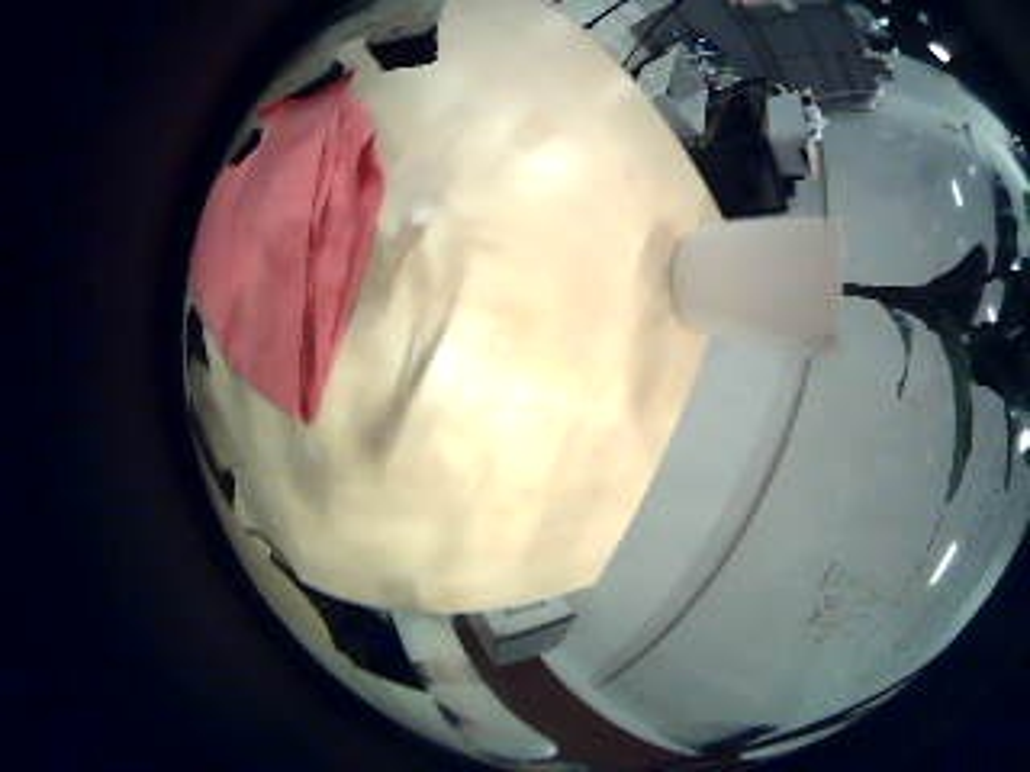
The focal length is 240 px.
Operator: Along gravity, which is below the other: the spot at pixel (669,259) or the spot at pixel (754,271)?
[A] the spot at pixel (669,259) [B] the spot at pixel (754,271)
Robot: A
